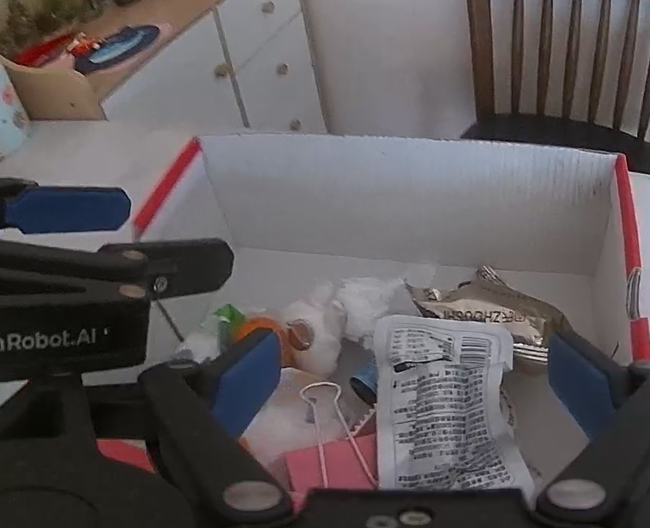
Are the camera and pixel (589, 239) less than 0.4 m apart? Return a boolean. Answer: True
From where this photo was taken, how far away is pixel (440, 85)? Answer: 1.123 m.
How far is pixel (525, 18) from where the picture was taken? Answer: 0.899 m.
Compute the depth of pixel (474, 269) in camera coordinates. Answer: 0.377 m.
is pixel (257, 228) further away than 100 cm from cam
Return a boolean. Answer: False
